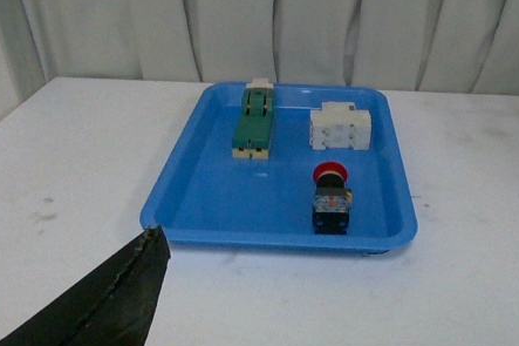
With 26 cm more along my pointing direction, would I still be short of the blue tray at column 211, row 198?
Yes
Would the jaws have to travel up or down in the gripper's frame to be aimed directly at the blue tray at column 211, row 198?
Down
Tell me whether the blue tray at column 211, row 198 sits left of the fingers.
Yes
